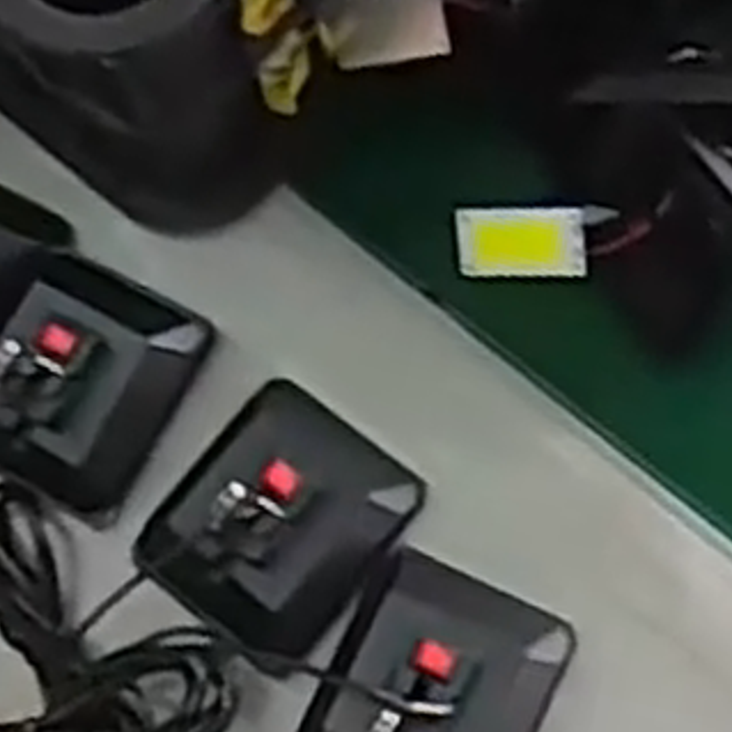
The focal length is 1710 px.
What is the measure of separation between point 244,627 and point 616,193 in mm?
195

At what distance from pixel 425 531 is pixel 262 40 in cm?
17.1

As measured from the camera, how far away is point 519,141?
60.6 centimetres

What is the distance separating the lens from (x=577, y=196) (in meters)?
0.599

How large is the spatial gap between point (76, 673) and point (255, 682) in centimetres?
6.0

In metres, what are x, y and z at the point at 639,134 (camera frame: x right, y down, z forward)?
(0.094, -0.080, 0.582)

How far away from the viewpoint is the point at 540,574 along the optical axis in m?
0.555

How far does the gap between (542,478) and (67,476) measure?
157 mm

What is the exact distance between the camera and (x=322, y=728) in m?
0.538

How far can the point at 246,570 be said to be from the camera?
21.48 inches

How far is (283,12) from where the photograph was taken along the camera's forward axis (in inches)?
22.25

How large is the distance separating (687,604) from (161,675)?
168mm

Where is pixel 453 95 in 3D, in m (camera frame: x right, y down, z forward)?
(0.031, -0.097, 0.604)

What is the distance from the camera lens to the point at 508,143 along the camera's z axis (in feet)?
1.990

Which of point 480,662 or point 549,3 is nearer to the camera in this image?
point 480,662

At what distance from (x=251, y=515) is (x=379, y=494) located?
4.4 cm

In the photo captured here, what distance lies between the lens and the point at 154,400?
580 mm

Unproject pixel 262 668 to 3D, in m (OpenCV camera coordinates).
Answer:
(-0.032, 0.095, 0.550)

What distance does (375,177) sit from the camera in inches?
24.06

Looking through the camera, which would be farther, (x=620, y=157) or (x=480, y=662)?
(x=620, y=157)
